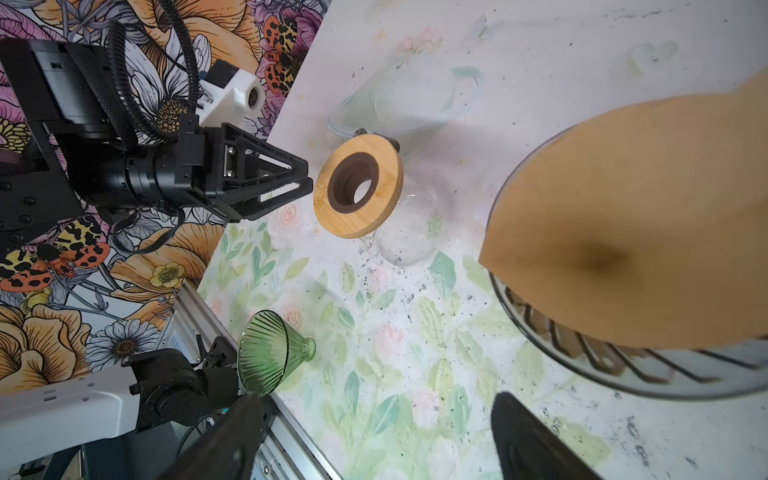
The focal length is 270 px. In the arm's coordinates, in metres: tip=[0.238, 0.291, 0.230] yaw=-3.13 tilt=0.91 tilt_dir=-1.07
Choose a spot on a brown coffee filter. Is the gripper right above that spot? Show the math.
Brown coffee filter: at (628, 237)
Going straight down, the gripper lands at: (486, 366)
Offset right in the image ≈ 0.101 m
Offset up in the image ≈ 0.069 m
Image right, in the arm's axes = (cos(yaw), sin(yaw)) = (cos(-3.13), sin(-3.13)) = (-1.000, -0.012)
Image up, in the arm's axes = (-sin(yaw), cos(yaw)) = (0.012, -1.000)
Move = offset right × image right + offset up × image up = 0.101 × (-1.000, -0.012) + 0.069 × (0.012, -1.000) = (-0.100, -0.070) m
Goal = tip + move = (0.238, 0.291) + (-0.100, -0.070) = (0.138, 0.221) m
Length of the move = √((-0.100)² + (-0.070)²) = 0.122 m
Lined up (within 0.02 m)? 0.122 ≥ 0.02, so no
